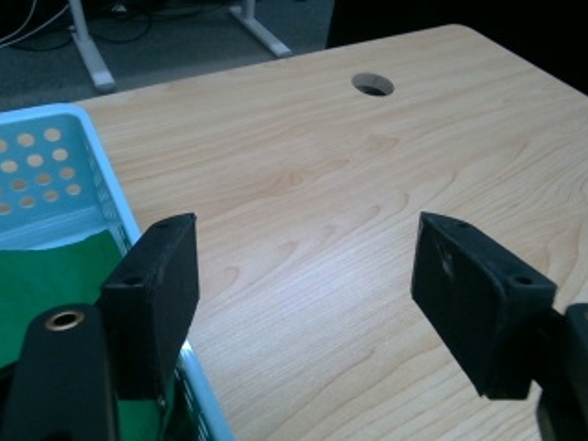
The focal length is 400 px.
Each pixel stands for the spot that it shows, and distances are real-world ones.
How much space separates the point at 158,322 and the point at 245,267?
209mm

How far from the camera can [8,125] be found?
0.219 meters

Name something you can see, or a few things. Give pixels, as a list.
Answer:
- basket wall (98, 175)

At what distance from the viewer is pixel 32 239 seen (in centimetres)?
26.4

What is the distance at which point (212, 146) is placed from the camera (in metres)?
0.353

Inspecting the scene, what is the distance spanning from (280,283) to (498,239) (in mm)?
187

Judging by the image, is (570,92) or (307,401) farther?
(570,92)

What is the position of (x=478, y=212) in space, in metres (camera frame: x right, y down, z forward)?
(0.157, -0.007, 0.352)

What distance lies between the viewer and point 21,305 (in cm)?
19.1

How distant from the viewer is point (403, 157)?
38.4cm

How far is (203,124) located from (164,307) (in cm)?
32.3

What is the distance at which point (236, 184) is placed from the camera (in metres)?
0.329

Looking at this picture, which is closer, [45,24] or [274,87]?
[274,87]

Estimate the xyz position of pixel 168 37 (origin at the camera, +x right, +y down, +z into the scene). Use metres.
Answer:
(-0.539, -0.782, 1.657)

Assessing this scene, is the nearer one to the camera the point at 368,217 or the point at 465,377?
the point at 465,377

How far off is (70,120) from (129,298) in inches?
8.34

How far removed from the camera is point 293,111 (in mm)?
405

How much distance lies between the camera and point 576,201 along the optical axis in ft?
1.253
